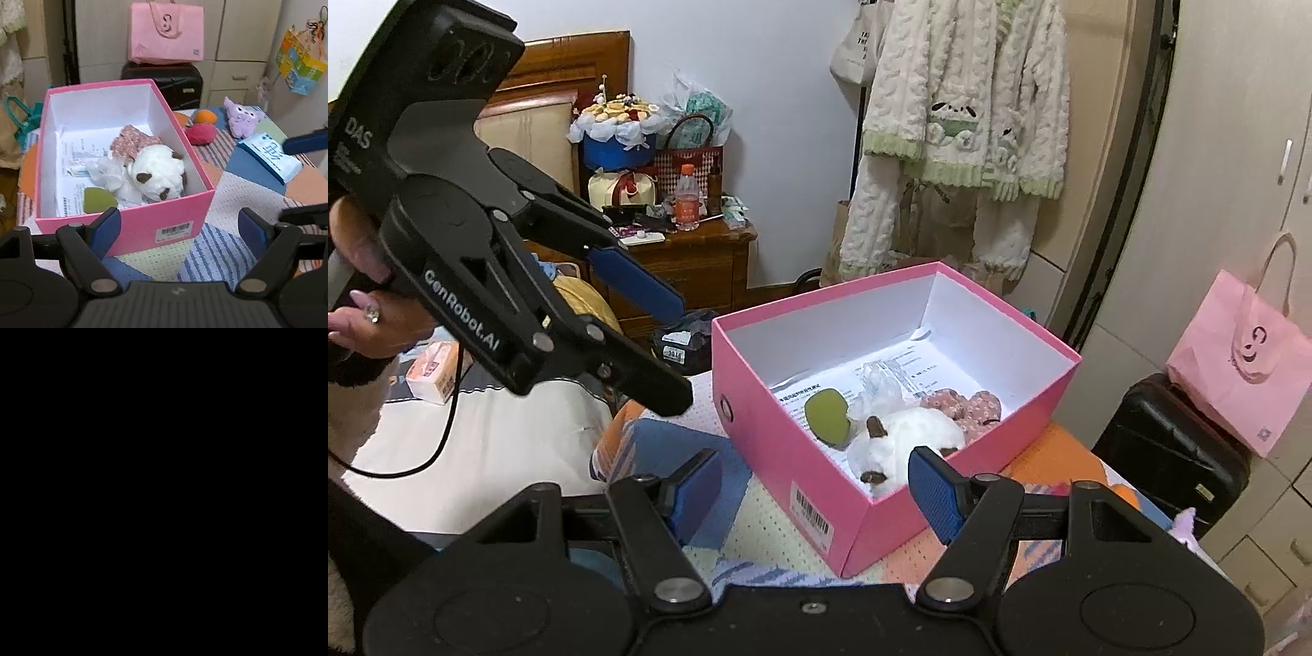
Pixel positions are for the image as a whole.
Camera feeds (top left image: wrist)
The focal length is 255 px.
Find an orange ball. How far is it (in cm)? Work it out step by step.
Position in the image: (205, 117)
Edge pixels: (194, 116), (217, 117)
Span in the image = sqrt((217 - 194)^2 + (117 - 116)^2) = 23 px
True span: about 4.9 cm
Depth = focal length * true span / span in the image = 255 * 4.9 / 23 = 54.3 cm
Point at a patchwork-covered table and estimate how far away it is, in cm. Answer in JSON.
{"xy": [246, 194], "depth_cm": 42.6}
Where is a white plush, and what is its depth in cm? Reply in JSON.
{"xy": [157, 174], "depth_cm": 33.7}
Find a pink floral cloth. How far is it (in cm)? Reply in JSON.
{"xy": [133, 142], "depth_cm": 42.8}
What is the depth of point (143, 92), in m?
0.48
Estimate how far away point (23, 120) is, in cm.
101.7
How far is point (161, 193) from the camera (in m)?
0.34
